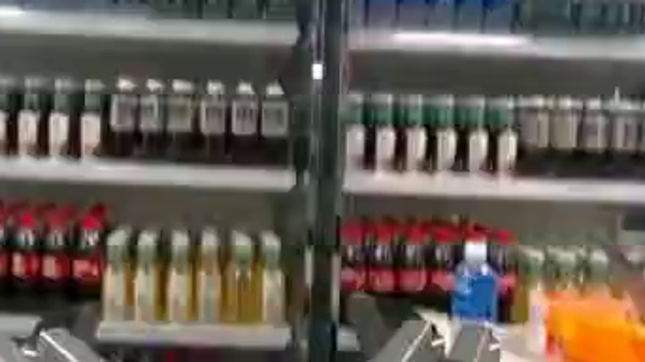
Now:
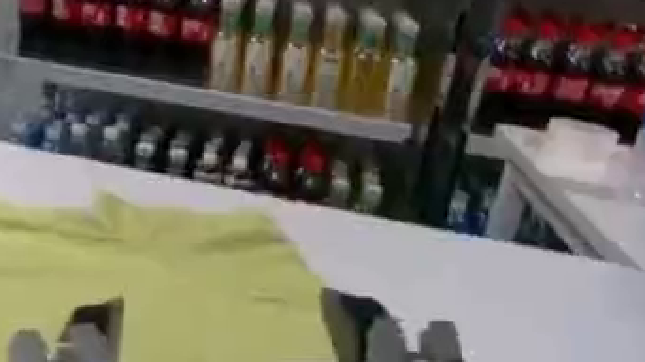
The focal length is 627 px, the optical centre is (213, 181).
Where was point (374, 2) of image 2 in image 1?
[240, 227]
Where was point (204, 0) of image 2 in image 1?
[92, 242]
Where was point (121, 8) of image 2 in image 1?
[17, 256]
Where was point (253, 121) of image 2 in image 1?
[148, 346]
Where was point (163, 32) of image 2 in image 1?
[56, 275]
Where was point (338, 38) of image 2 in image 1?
[214, 260]
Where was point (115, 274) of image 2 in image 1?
out of view
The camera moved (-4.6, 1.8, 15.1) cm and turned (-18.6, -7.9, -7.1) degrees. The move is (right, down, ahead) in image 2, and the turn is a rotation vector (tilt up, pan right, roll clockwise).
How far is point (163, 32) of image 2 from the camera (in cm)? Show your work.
Match in image 1: (56, 275)
Lens distortion: small
Without the rotation = (56, 275) rotated by (18.6, 7.9, 7.1) degrees = (147, 55)
Disparity in y = 55 - 32 = 23 px
Pixels from centre = 55 - 181 = -126 px
Depth = (focal length * move down - pixels from centre * move ahead) / disparity = (627 * 1.8 - (-126) * 15.1) / 23 = (1128.6 - (-1902.6)) / 23 = 3031.2 / 23 = 131.8 cm
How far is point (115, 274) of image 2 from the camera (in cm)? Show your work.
Match in image 1: out of view, so can't triangulate
Estimated depth ≈ 42.7 cm
